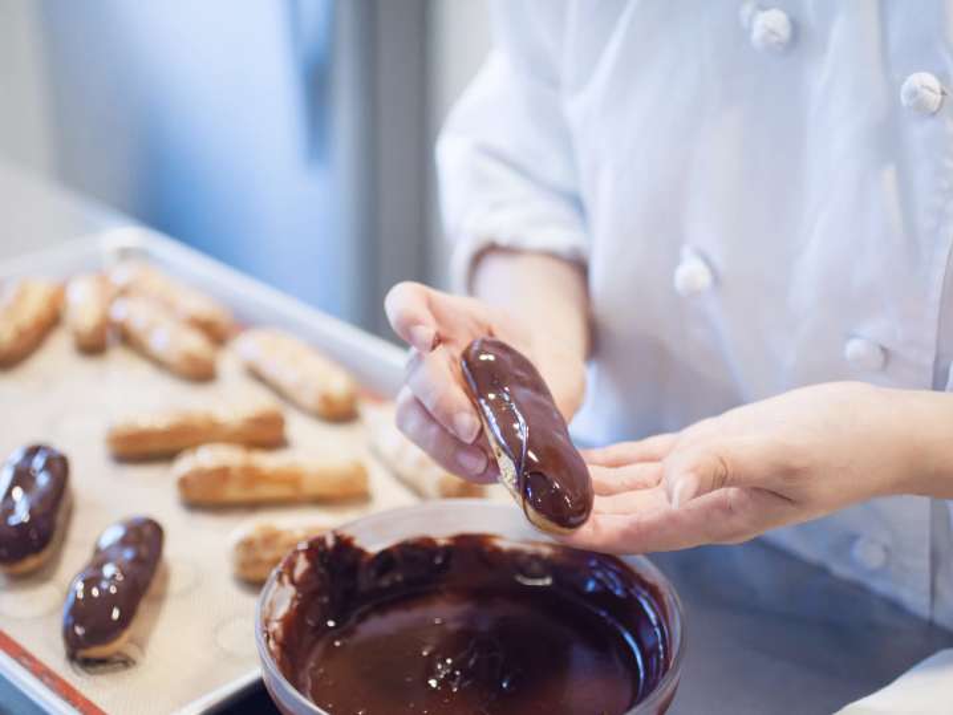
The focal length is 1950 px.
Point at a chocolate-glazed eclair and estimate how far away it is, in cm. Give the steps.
Pixel: (527, 437)
Endpoints: (479, 338), (572, 528)
Apparent size = sqrt((572 - 479)**2 + (528 - 338)**2) = 212 px
True size ~ 10.6 cm
Distance = focal length * true size / apparent size = 1950 * 10.6 / 212 = 97.5 cm
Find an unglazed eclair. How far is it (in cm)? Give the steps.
Pixel: (266, 476)
Endpoints: (173, 474), (366, 479)
Apparent size = sqrt((366 - 173)**2 + (479 - 474)**2) = 193 px
True size ~ 12.4 cm
Distance = focal length * true size / apparent size = 1950 * 12.4 / 193 = 125.3 cm
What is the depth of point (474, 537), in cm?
108.1
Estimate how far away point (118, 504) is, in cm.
124.5
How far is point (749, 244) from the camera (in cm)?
111.5
